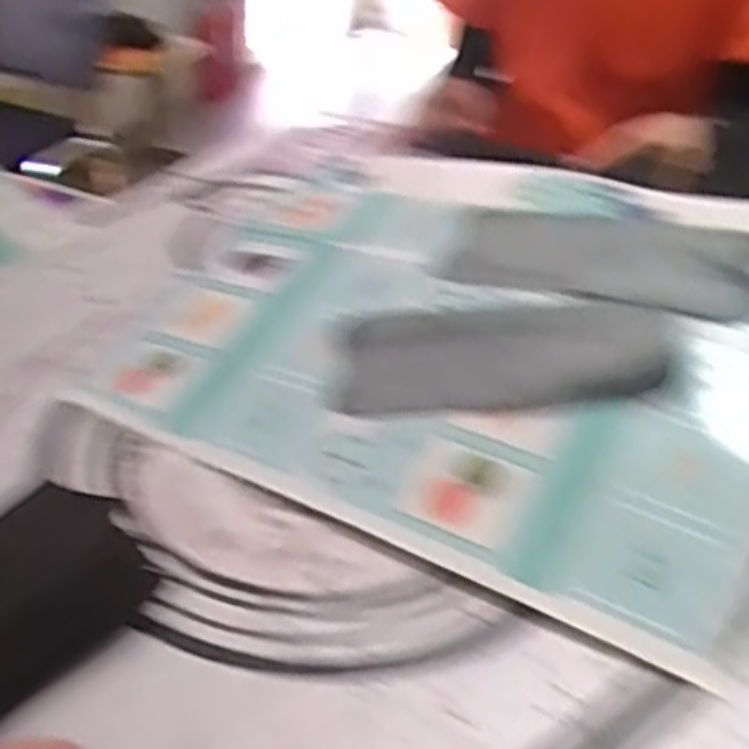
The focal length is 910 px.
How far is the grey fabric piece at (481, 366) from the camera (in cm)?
62.0
